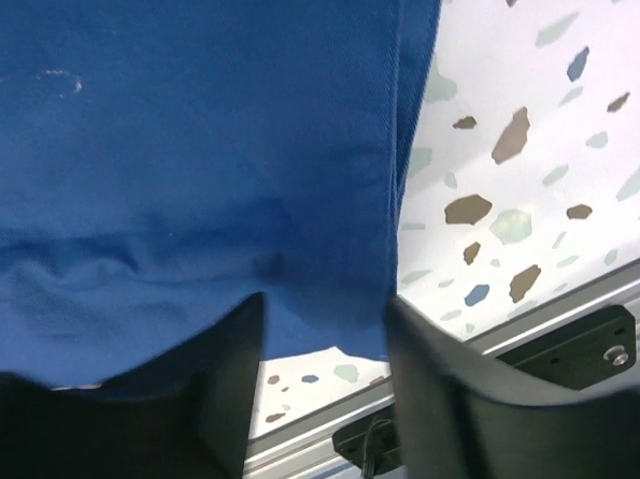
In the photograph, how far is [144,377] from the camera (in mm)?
77

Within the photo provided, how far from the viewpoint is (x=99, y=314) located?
0.533ft

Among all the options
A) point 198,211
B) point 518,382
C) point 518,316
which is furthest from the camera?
point 518,316

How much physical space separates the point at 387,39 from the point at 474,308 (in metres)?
0.158

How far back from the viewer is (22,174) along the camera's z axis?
128 millimetres

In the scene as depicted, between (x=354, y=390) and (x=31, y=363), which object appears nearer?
(x=31, y=363)

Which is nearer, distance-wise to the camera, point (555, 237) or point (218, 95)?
point (218, 95)

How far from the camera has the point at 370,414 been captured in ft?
0.886

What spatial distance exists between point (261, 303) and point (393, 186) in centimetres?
5.7

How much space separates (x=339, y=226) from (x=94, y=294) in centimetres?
9.5

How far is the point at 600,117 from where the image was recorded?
16.4cm

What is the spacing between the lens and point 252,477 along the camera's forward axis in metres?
0.300

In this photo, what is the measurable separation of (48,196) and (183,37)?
0.067 metres

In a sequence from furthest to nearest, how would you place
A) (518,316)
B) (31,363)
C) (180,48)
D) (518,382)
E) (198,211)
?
(518,316) → (31,363) → (198,211) → (180,48) → (518,382)

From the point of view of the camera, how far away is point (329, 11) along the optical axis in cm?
10.9

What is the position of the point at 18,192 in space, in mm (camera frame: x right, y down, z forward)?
(-93, -14, 131)

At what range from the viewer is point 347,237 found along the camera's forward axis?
0.143 meters

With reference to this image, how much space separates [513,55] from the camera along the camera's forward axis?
0.143 meters

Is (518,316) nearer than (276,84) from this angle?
No

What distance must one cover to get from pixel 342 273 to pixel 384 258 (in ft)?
0.052

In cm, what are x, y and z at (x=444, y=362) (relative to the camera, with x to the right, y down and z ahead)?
(2.5, 2.5, 8.5)

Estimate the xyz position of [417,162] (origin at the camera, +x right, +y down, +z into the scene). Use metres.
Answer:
(0.037, -0.029, 0.162)

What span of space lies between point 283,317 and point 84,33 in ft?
0.362
